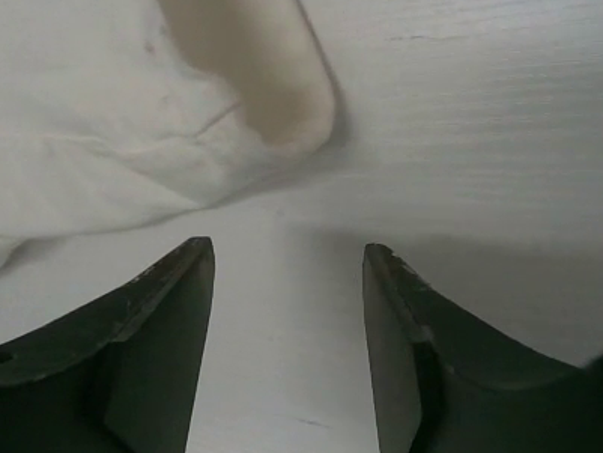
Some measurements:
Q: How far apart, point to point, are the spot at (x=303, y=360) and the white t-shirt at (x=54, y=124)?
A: Roughly 0.119 m
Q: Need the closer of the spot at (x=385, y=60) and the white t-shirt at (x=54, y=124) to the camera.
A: The spot at (x=385, y=60)
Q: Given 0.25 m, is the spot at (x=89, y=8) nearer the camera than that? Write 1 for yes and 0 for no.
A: 1
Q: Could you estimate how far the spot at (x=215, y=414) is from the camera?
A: Roughly 0.243 m
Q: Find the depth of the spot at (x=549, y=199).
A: Roughly 0.150 m
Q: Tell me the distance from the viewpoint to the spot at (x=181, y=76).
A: Roughly 0.167 m
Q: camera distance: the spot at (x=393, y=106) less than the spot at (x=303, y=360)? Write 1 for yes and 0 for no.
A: 1
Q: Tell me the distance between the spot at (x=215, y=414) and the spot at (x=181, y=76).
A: Roughly 0.141 m
